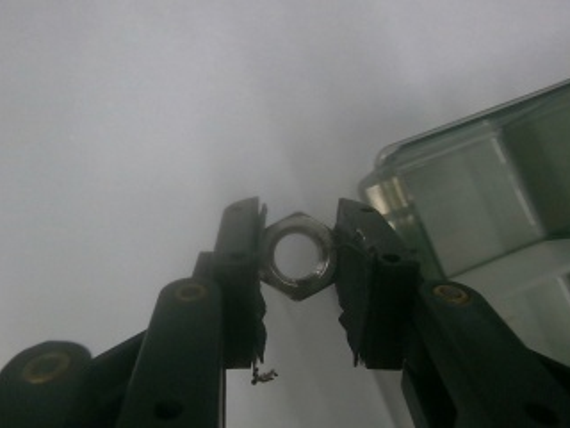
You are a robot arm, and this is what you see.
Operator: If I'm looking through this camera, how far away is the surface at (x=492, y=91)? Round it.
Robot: 0.17 metres.
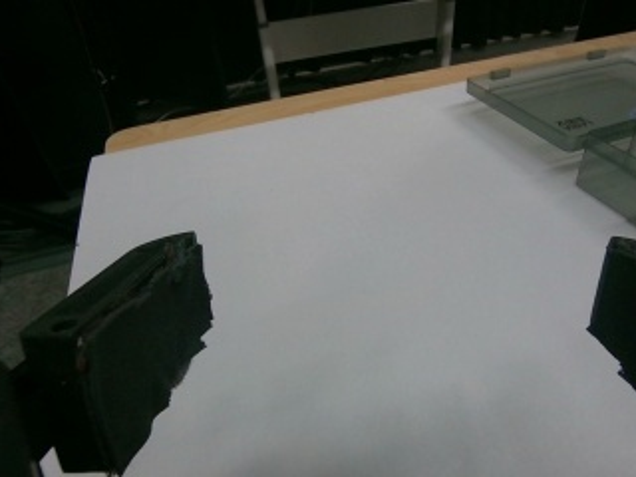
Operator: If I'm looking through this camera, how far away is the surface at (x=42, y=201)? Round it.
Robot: 1.47 metres.
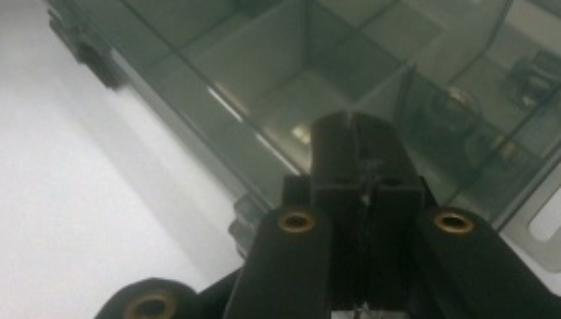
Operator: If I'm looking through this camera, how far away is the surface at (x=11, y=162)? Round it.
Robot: 0.18 metres.
